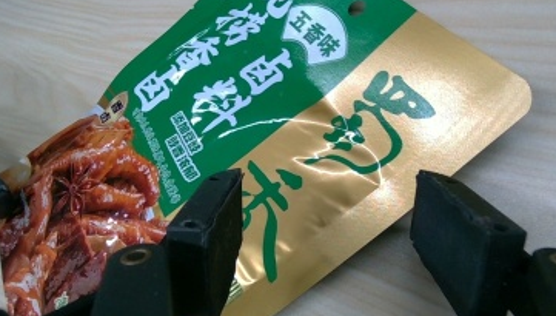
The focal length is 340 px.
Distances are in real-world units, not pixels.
> how far is it point (405, 131) to point (475, 198)
Round it.
5 centimetres
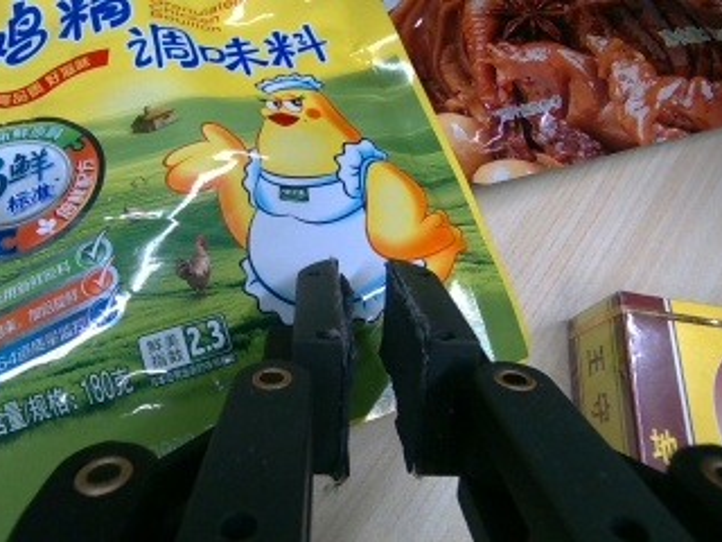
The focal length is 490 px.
> how far is it point (626, 326) to point (190, 400)
Round it.
10 centimetres
